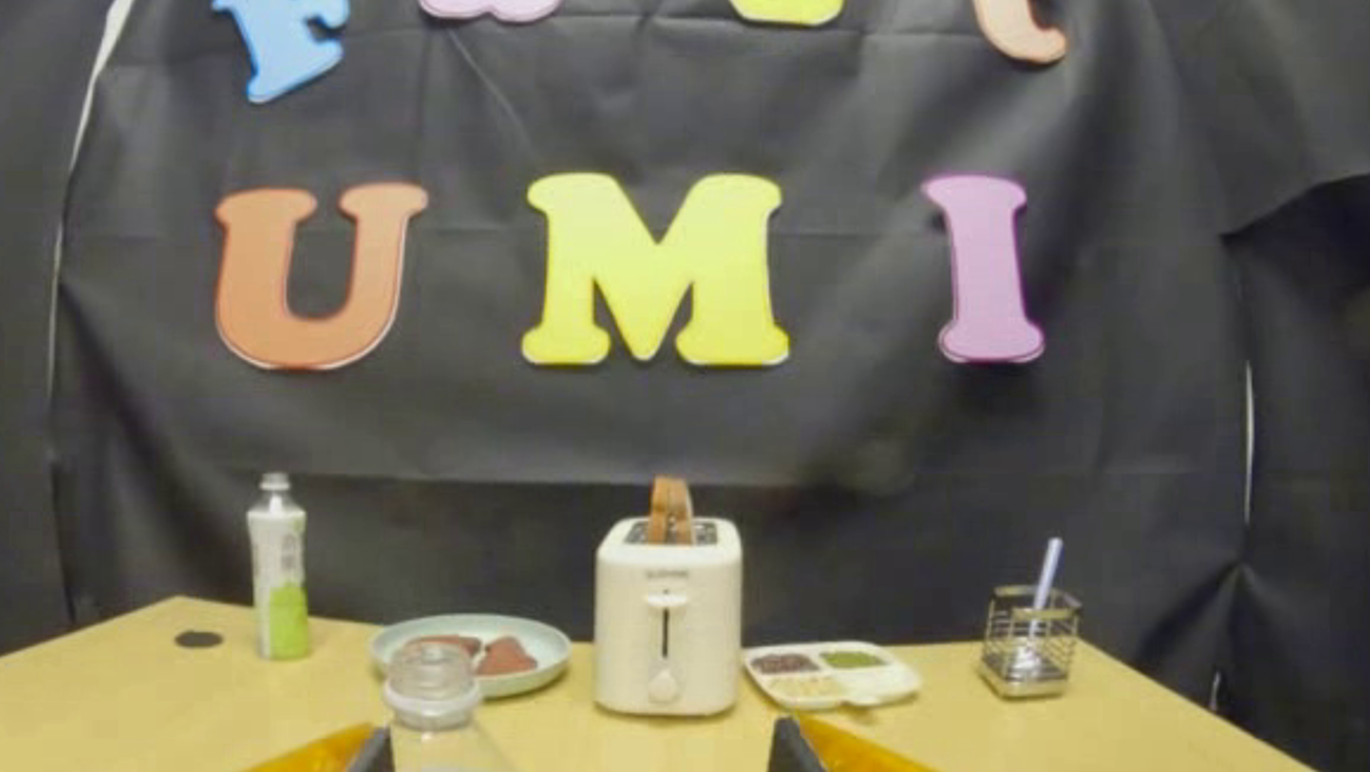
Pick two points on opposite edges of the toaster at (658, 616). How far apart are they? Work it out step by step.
Actual size ~ 11.7 cm
Edge pixels: (595, 616), (741, 616)
Size in pixels = 741 - 595 = 146 px
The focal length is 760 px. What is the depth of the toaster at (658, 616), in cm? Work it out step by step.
Depth = focal length * actual size / size in pixels = 760 * 11.7 / 146 = 60.9 cm
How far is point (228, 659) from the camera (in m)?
0.665
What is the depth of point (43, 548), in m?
0.837
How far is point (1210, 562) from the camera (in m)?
0.817
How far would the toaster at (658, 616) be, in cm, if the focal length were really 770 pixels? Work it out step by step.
Depth = focal length * actual size / size in pixels = 770 * 11.7 / 146 = 61.7 cm
